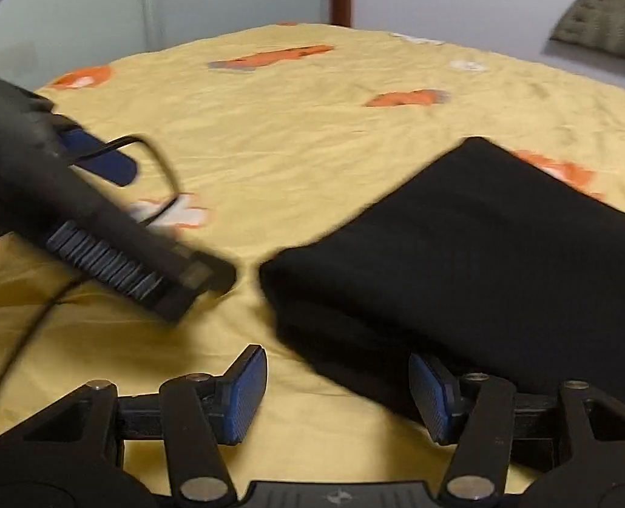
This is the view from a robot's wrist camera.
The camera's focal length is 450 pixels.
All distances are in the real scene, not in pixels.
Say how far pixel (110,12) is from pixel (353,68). 0.642 m
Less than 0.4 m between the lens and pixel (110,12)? nope
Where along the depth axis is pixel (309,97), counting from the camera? 0.443 m
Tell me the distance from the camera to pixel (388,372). 0.159 m
